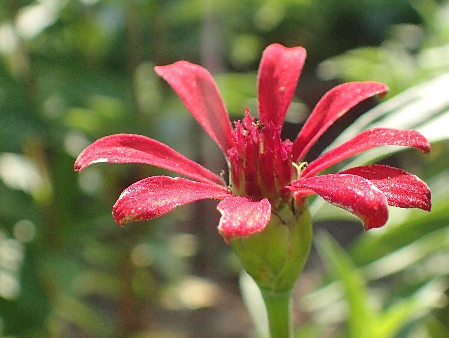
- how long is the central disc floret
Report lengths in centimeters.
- Approximately 1.1 cm
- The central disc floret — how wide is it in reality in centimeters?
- Approximately 0.7 cm
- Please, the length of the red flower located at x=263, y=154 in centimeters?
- Approximately 4.0 cm
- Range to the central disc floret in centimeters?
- Approximately 9.1 cm
